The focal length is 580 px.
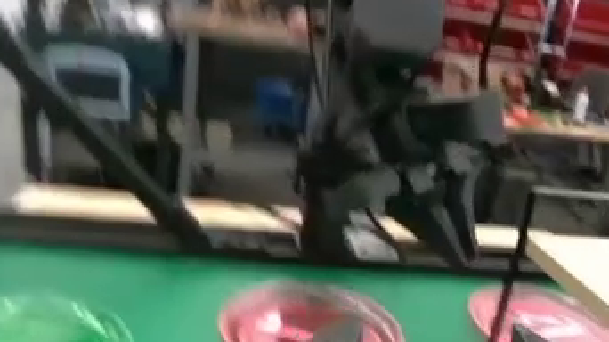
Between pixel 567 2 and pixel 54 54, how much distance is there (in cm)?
334.5

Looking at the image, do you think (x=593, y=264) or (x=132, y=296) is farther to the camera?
(x=132, y=296)

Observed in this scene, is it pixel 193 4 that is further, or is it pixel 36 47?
pixel 193 4

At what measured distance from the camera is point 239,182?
3079 mm

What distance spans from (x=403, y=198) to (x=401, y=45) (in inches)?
4.58

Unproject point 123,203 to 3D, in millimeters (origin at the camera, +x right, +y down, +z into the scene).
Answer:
(-206, 40, 695)

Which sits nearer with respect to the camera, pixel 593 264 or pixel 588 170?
pixel 593 264

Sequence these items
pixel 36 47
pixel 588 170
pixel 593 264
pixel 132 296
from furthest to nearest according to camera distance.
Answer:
pixel 588 170 → pixel 36 47 → pixel 132 296 → pixel 593 264

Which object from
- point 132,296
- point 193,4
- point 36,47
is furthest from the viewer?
point 193,4

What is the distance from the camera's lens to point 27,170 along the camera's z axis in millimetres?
2502

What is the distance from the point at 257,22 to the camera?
8.536 ft

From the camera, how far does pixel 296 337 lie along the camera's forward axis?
0.472m

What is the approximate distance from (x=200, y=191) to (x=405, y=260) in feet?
7.947

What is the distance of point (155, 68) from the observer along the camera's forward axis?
7.775 ft

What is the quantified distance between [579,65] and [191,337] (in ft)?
13.514

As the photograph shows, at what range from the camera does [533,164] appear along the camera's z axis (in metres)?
2.965

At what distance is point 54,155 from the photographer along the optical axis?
2.502 m

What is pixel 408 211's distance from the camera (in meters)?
0.444

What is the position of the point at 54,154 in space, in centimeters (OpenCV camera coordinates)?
(-100.7, -5.9, 250.0)

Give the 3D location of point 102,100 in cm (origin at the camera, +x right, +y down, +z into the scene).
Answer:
(-74.8, -25.5, 230.9)

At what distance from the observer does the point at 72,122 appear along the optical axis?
0.553m

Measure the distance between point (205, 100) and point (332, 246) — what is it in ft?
7.093

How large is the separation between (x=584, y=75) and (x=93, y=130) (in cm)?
350.7
